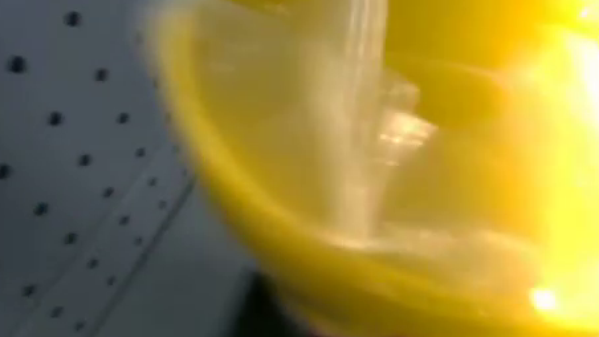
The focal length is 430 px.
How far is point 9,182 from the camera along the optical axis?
6.64 inches

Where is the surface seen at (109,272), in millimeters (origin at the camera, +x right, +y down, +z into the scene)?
(-98, 55, 234)

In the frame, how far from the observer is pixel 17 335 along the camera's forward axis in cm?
19.4

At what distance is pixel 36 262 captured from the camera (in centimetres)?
19.2

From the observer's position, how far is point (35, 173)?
17.8 centimetres

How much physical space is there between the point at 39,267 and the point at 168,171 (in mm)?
85

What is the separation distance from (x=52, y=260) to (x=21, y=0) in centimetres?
10.7

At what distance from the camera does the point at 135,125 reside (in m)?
0.223

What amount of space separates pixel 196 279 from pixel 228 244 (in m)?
0.027

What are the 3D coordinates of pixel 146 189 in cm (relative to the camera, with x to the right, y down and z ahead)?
(-8.3, 1.2, 24.6)

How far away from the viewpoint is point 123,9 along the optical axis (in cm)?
19.4

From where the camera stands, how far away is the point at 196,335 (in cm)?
22.7

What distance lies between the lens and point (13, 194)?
17.1 centimetres

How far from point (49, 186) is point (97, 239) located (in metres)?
0.044

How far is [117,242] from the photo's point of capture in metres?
0.234

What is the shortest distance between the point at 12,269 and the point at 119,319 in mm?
65

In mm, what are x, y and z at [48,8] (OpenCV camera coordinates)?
(-87, -55, 164)
